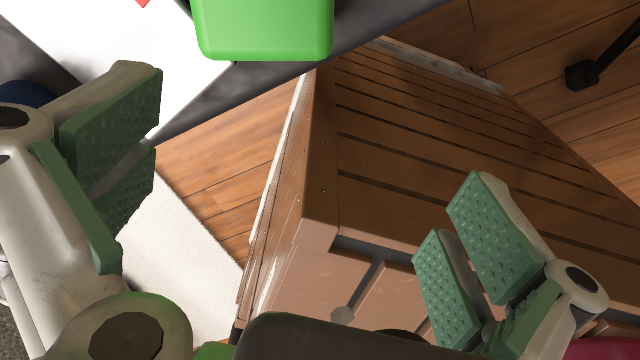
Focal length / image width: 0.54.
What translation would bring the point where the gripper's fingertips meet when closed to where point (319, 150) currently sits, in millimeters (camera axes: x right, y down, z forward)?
(4, -27, 195)

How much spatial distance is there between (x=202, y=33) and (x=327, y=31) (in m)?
0.07

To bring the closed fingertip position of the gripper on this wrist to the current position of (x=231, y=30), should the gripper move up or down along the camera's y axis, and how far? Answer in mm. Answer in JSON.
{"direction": "up", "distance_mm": 83}

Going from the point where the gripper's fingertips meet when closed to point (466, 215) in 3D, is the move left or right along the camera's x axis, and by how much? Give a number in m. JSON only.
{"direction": "right", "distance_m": 0.057}

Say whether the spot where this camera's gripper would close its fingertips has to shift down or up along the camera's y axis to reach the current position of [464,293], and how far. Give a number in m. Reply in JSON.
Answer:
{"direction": "down", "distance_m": 0.039}

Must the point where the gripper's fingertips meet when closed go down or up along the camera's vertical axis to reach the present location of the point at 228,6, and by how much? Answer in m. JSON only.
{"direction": "up", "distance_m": 0.093}

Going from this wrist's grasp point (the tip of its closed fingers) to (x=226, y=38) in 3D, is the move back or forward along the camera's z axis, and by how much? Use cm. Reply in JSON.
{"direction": "forward", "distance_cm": 6.3}

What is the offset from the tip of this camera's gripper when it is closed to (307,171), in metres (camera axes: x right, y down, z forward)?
(-0.006, -0.007, 0.160)

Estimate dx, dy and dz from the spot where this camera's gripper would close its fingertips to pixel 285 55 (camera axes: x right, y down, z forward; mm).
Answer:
(-15, -72, 69)

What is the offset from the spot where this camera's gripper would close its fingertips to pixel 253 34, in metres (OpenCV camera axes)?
(-0.032, -0.081, 0.061)

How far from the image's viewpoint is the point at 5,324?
1130 mm

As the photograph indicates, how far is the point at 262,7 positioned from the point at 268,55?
0.083ft

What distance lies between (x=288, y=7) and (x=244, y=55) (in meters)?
0.04

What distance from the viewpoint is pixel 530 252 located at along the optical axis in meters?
0.10

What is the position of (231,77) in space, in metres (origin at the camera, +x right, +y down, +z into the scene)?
(-0.078, -0.090, 0.313)

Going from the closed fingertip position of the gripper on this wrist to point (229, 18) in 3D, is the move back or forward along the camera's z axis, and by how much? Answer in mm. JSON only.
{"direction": "forward", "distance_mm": 57}

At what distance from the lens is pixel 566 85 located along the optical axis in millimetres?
1045

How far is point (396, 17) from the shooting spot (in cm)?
28.4

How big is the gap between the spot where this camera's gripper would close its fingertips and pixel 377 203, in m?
0.17

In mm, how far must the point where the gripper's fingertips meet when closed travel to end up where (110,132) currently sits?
68
